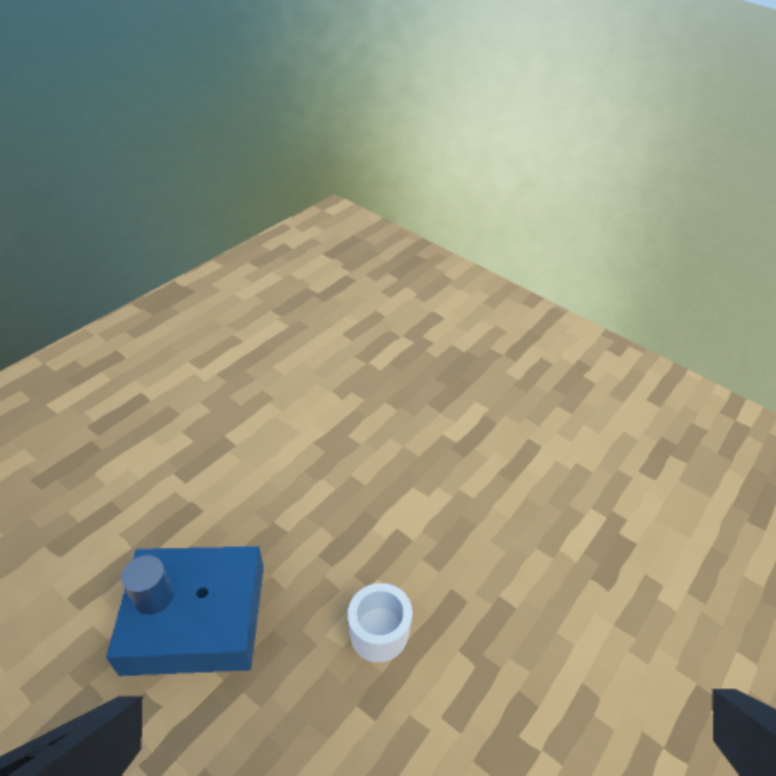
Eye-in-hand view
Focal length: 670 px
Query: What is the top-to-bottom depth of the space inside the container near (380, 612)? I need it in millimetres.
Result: 19 mm
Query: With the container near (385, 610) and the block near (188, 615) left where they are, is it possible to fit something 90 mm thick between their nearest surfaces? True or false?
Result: false
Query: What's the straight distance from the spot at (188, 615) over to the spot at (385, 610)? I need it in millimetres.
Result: 105 mm
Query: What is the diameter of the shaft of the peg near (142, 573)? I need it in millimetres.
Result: 20 mm
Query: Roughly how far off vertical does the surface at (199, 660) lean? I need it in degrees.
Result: 1°
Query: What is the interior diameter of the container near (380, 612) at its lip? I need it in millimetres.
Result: 25 mm
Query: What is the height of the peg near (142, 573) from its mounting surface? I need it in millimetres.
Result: 25 mm
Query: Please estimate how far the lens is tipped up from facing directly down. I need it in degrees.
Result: 44°
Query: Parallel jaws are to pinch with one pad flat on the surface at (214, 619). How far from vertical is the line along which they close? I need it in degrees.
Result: 0°
